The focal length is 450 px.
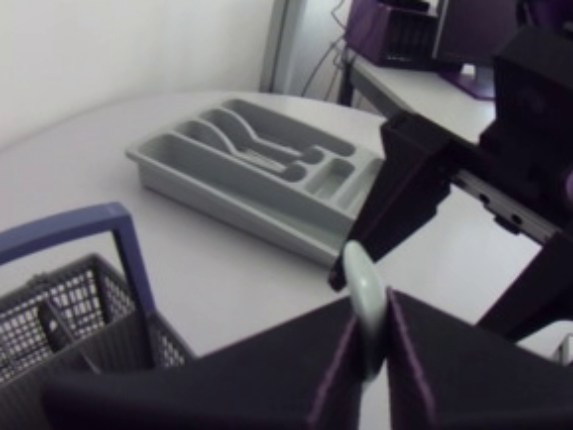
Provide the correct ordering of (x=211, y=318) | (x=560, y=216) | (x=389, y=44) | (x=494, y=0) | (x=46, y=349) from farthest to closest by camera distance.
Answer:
(x=389, y=44) → (x=494, y=0) → (x=211, y=318) → (x=46, y=349) → (x=560, y=216)

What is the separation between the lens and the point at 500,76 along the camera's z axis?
0.552 feet

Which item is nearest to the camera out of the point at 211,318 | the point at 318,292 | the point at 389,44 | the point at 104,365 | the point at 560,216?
the point at 560,216

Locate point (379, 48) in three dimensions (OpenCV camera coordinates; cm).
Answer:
(27.6, -51.8, 130.6)

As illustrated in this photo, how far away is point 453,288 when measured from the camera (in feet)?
1.787

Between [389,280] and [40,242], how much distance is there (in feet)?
1.393

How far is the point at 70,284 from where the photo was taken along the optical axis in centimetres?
34.0

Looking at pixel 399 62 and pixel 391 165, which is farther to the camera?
pixel 399 62

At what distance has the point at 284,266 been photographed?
1.782 ft

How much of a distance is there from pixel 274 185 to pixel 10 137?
1.644 ft

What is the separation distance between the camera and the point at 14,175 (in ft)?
2.021

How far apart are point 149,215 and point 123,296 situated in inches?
10.44

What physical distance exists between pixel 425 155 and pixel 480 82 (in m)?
1.410

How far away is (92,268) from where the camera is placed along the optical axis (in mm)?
345

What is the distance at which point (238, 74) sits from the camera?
1.302m

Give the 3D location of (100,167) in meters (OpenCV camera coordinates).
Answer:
(-0.297, -0.071, 0.665)

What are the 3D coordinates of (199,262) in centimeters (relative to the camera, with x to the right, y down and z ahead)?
(-10.5, 5.6, 53.0)

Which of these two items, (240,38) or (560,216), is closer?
(560,216)

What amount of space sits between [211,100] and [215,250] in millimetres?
491

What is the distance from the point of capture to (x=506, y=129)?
18.8cm

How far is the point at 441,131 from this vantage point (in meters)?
0.213

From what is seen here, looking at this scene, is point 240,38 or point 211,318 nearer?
point 211,318

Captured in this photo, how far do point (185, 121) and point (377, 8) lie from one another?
0.872m
